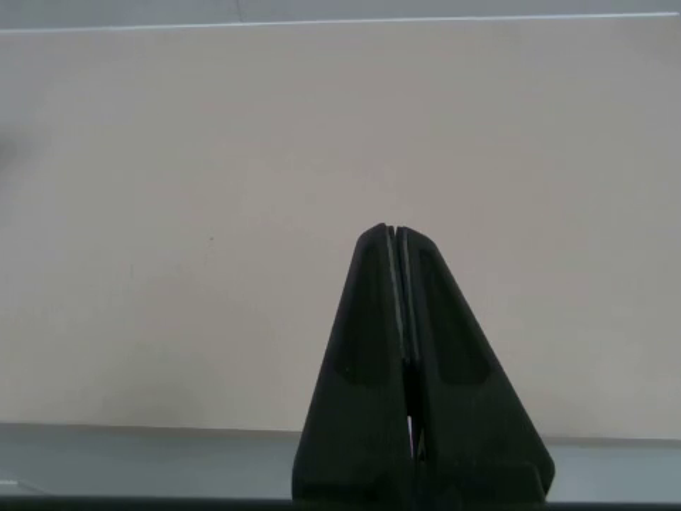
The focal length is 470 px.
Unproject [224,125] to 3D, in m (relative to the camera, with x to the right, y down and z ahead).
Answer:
(-0.131, -0.148, 0.534)

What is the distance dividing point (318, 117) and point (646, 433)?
1.403 ft

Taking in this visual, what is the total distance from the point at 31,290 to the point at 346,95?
381mm

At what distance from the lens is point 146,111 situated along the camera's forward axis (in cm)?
56.4

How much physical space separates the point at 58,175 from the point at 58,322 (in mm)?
195

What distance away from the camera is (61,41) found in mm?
702

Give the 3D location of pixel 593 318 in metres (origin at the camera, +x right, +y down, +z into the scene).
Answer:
(0.191, 0.048, 0.341)

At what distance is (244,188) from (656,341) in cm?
37.5

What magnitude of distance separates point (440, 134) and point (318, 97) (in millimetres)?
160

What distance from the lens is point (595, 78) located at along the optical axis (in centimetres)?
54.0

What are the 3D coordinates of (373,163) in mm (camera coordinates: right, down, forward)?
(35, -94, 474)

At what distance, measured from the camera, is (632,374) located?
1.024 feet

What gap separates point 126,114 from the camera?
0.563 m

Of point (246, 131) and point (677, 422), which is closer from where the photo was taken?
point (677, 422)

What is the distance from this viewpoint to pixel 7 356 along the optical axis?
0.364 metres

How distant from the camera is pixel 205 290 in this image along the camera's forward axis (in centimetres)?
39.0

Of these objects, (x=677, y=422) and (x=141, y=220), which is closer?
(x=677, y=422)

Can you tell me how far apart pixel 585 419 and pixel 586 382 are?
27 millimetres

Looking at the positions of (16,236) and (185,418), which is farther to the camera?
(16,236)

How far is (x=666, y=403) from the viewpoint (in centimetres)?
29.7

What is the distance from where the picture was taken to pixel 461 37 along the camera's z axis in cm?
62.3
